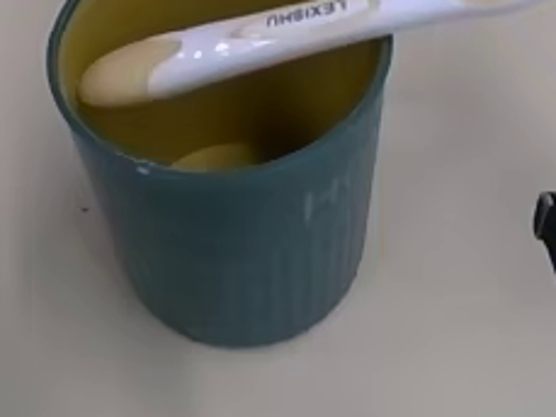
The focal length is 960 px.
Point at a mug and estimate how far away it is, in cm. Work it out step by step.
Location: (231, 187)
Edge pixels: (91, 186), (389, 74)
Size in the image = √((389 − 91)² + (186 − 74)²) = 318 px
Actual size ≈ 7.3 cm
Distance = focal length × actual size ÷ size in the image = 960 × 7.3 ÷ 318 = 22.0 cm
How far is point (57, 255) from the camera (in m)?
0.290
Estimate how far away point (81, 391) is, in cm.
26.3
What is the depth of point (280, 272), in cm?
23.5
